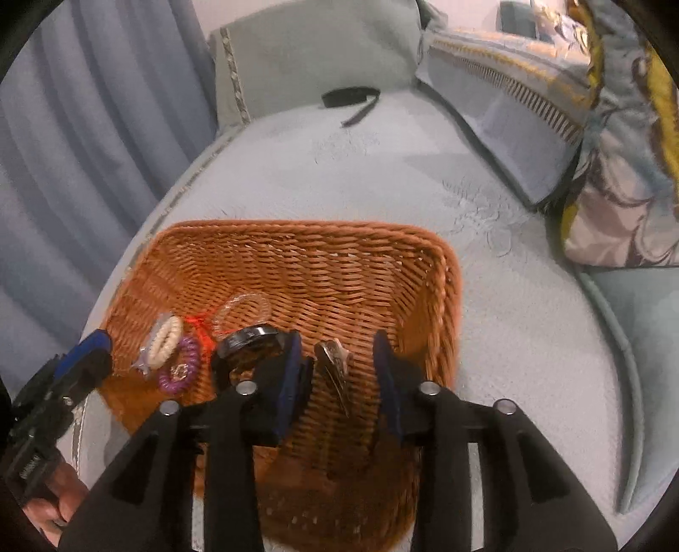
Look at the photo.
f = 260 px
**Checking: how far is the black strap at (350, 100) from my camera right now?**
26.0 inches.

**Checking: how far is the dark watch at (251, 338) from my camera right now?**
5.5 inches.

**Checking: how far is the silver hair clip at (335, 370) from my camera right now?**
6.4 inches.

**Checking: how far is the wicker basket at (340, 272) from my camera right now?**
7.7 inches.

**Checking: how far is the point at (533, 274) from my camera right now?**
8.0 inches.

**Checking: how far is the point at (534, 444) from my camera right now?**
1.8 inches.

